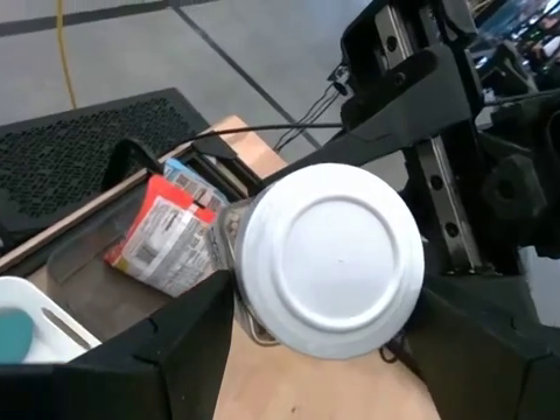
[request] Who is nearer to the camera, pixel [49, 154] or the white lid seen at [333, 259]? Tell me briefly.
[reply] It looks like the white lid seen at [333, 259] is nearer.
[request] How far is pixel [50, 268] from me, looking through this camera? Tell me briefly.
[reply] Its depth is about 341mm.
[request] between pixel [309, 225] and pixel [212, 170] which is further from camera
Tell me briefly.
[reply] Pixel [212, 170] is further.
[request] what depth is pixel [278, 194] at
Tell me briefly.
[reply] Approximately 88mm.
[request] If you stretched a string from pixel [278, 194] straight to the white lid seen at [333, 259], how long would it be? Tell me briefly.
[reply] Roughly 20mm in a straight line.
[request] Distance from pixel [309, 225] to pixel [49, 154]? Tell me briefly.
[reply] Somewhere around 837mm.
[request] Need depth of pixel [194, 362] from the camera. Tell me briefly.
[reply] 71mm, roughly.
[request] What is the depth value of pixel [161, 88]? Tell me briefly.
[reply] Somewhere near 1946mm.
